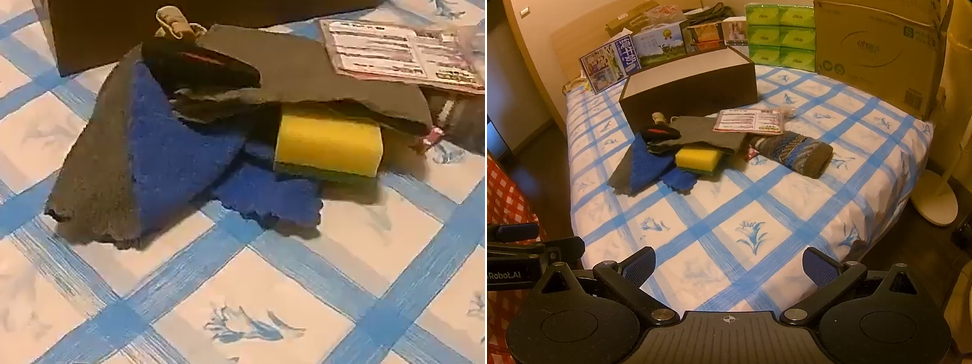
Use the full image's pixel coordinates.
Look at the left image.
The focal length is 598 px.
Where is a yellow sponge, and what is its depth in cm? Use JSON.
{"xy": [329, 143], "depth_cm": 39.1}
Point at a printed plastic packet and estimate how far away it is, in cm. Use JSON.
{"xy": [400, 52], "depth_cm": 49.1}
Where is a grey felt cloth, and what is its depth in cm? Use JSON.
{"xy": [320, 72], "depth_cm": 44.2}
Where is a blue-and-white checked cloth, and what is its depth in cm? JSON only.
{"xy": [289, 327], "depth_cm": 35.0}
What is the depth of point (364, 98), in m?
0.414
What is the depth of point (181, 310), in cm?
35.3
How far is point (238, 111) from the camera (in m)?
0.404
